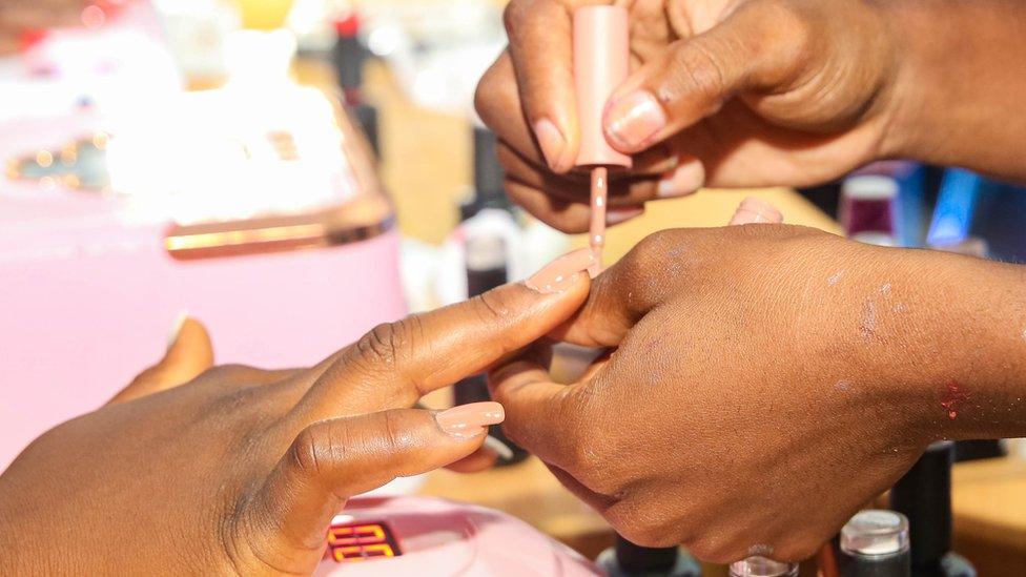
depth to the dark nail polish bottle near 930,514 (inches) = 18.9
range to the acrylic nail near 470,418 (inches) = 15.5
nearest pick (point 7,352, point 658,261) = point 658,261
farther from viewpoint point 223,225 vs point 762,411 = point 223,225
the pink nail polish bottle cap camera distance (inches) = 19.0
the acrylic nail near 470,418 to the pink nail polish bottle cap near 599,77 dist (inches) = 5.1
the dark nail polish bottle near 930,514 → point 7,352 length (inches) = 10.8
